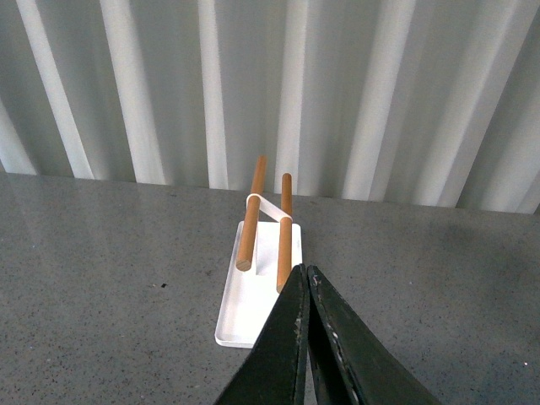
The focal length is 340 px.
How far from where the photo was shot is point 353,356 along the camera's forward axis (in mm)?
64

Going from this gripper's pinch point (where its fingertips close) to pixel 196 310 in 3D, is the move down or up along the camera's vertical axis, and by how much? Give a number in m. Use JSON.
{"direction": "down", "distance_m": 0.112}

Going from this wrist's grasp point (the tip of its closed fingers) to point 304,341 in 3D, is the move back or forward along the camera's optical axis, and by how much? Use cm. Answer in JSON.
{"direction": "back", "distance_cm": 3.3}

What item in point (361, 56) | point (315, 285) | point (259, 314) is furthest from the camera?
point (361, 56)

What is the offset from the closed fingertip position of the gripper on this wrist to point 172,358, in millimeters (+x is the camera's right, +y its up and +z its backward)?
(-119, -149, -276)

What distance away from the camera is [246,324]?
1.372 ft

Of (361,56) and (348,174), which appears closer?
(361,56)

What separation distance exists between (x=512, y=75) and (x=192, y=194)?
0.627 m

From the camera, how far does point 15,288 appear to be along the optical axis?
0.458m

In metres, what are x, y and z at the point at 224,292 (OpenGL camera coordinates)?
(-0.063, -0.117, -0.464)

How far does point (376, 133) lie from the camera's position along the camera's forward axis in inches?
24.19

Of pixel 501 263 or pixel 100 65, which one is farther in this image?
pixel 100 65

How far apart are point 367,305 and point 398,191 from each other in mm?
341

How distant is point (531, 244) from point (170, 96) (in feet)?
2.340

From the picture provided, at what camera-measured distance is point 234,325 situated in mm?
416

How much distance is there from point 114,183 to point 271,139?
13.93 inches

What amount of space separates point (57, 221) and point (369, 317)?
54.7 centimetres

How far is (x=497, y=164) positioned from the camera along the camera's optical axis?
66.4cm

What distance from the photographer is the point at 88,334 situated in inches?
15.76

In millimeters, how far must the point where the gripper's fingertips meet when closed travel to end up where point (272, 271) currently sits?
409

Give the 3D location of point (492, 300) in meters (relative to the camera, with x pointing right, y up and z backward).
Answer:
(0.317, -0.133, -0.475)

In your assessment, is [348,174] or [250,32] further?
[348,174]

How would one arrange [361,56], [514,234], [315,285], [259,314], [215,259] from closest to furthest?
1. [315,285]
2. [259,314]
3. [215,259]
4. [361,56]
5. [514,234]

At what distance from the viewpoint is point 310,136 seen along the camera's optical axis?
634mm

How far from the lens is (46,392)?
340 mm

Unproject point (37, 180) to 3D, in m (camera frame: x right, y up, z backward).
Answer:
(-0.508, 0.060, -0.730)

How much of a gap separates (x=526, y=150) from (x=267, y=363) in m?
0.742
